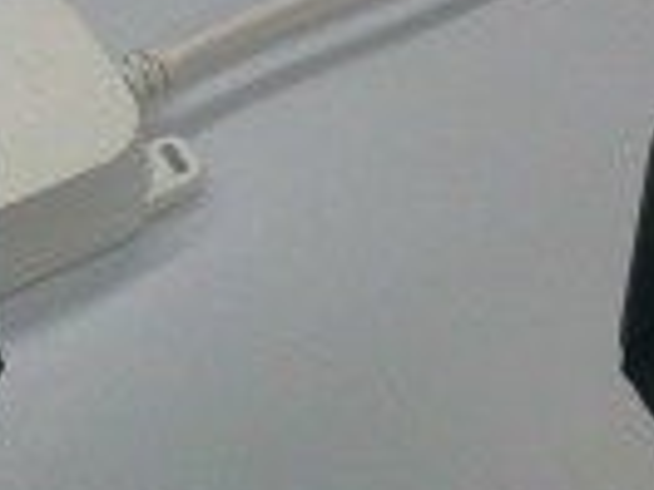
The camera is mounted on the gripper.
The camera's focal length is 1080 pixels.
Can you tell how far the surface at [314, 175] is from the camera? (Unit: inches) 11.1 in
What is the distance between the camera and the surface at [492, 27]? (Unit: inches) 12.5 in
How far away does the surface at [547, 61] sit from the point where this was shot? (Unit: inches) 12.2 in
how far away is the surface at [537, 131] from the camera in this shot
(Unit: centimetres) 29.4 cm
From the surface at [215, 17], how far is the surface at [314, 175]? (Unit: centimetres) 6.6 cm
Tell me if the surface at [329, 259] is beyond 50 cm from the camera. no
